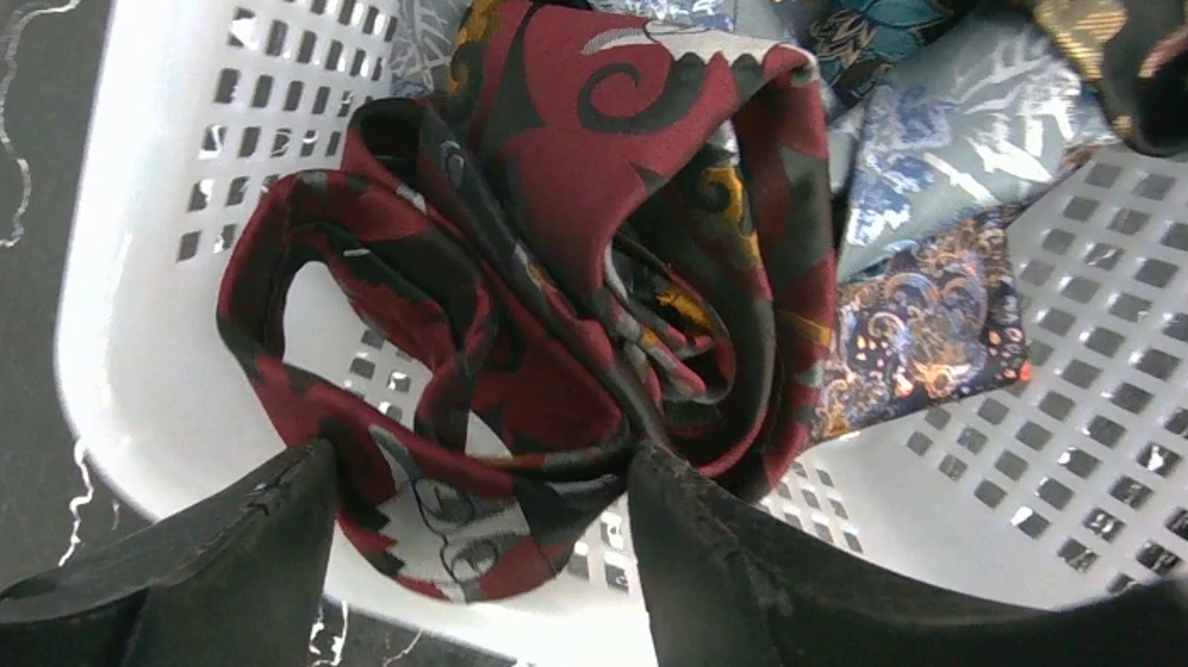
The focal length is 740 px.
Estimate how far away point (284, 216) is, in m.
0.16
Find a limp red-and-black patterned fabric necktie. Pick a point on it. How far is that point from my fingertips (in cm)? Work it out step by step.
Where the fingertips would meet: at (479, 451), depth: about 14.9 cm
Limp red-and-black patterned fabric necktie: at (565, 228), depth: about 13.2 cm
Ahead = object depth - fingertip depth = 13.2 - 14.9 = -1.7 cm
Right of the fingertips: about 1.6 cm
Down from the fingertips: about -4.2 cm
Total distance = sqrt(ahead^2 + right^2 + down^2) = sqrt((-1.7)^2 + 1.6^2 + (-4.2)^2) = 4.8 cm
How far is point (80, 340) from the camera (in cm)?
13.2
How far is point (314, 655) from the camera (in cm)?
29.3
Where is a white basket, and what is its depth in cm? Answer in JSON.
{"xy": [1036, 493], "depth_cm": 20.4}
